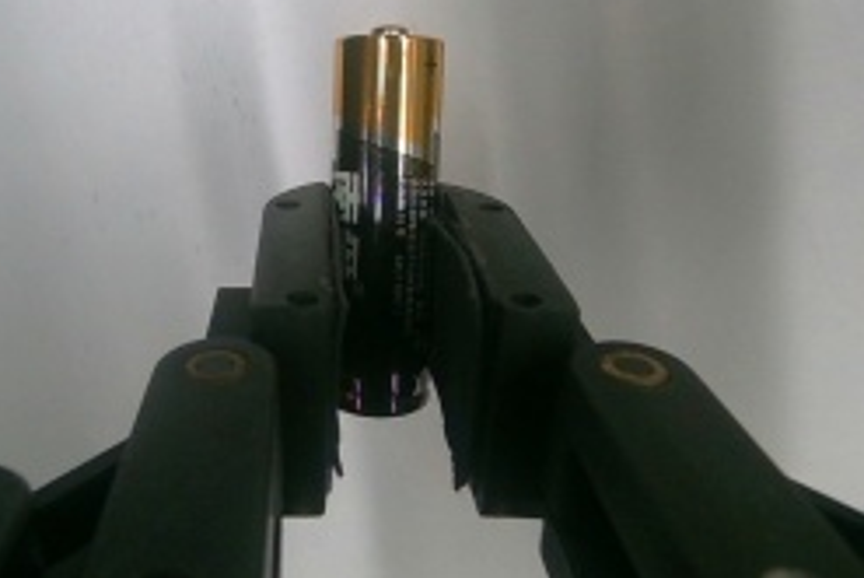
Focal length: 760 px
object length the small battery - 0.05 meters
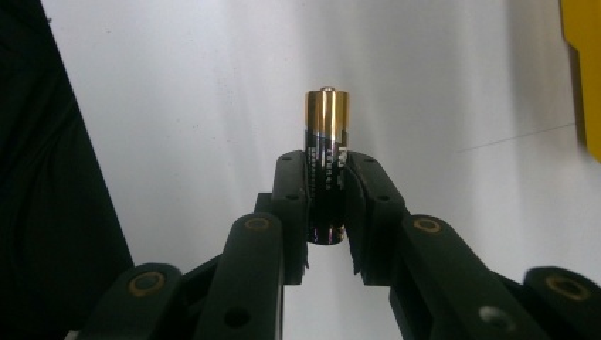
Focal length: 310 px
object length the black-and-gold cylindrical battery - 0.05 meters
